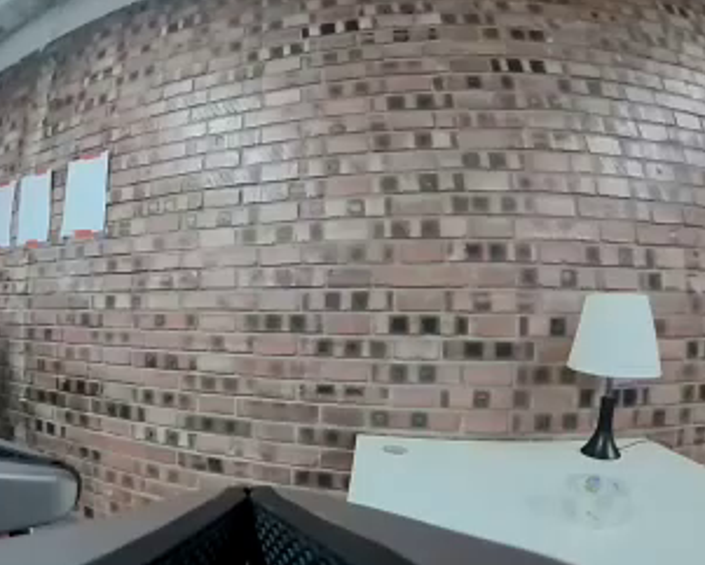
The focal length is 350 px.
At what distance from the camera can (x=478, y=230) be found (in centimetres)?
90.5

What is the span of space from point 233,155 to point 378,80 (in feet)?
1.521

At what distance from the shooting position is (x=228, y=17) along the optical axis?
3.364 feet

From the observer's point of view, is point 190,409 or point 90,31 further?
point 90,31

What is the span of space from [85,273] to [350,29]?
1154 millimetres

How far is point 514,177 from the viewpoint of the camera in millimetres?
916

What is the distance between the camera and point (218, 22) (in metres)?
1.025

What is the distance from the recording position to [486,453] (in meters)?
0.760

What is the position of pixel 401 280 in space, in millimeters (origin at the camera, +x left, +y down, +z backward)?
(-122, -6, -900)

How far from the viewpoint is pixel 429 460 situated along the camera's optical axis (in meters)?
0.714

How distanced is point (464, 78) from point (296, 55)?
48.9cm

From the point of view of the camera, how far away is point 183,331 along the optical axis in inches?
35.88

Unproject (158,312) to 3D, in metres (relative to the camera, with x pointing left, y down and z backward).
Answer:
(0.563, 0.084, -0.921)

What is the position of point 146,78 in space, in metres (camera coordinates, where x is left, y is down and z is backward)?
(0.673, -0.745, -1.018)

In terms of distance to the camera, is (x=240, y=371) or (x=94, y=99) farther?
(x=94, y=99)

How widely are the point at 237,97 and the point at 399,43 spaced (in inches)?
19.79

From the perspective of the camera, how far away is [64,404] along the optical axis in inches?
35.42

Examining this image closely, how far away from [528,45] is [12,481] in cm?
134.4

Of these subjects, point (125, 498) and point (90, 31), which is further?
point (90, 31)

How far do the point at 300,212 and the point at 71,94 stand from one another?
111.5cm

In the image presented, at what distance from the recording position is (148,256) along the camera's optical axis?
942 mm
